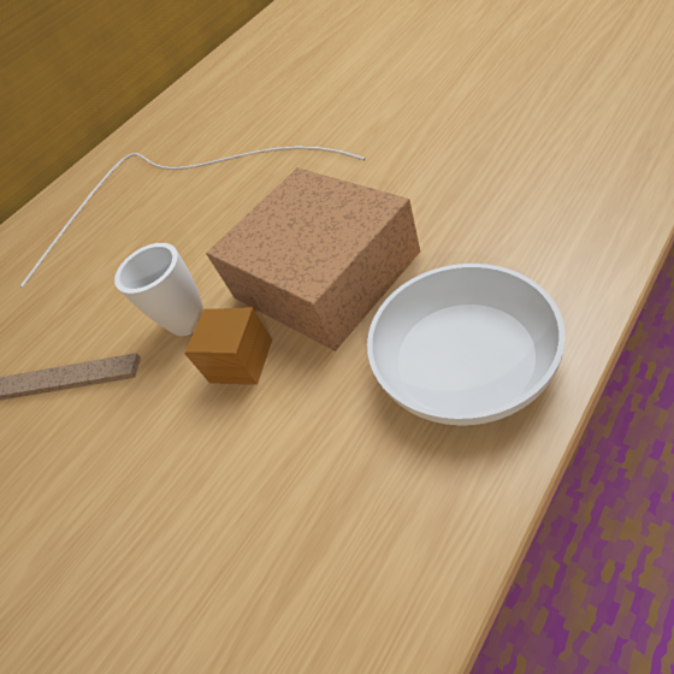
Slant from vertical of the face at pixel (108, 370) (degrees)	89
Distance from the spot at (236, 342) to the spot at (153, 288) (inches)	3
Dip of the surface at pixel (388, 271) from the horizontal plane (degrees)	90
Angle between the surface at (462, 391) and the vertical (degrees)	90
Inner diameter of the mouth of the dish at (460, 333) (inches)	5
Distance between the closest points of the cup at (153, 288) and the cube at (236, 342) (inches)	1
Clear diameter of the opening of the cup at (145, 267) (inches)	2
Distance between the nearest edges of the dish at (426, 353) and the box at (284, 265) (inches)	1
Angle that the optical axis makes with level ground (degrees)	49
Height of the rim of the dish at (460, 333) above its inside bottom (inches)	1
